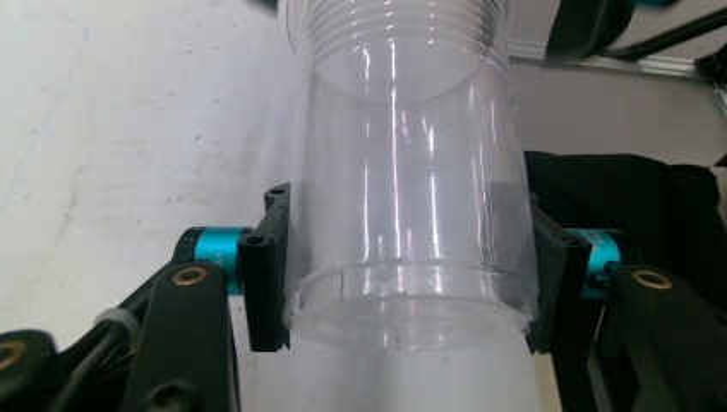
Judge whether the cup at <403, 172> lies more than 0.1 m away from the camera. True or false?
False
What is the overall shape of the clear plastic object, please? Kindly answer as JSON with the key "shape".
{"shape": "roughly cylindrical"}
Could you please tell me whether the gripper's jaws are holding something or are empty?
Holding something
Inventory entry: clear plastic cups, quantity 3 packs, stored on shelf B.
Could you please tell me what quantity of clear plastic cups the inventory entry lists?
3 packs
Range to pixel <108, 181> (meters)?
0.227
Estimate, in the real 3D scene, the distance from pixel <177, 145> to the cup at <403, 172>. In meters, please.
0.211
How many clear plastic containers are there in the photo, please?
Just one
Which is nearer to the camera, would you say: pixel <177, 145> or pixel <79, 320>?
pixel <79, 320>
